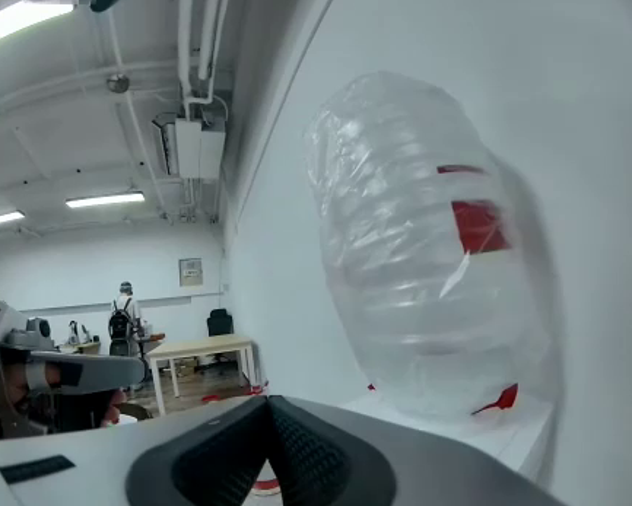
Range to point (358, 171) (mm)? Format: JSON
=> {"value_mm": 273}
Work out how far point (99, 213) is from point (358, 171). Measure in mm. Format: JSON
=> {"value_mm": 4914}
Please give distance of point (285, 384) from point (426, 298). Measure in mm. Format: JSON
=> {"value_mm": 1417}
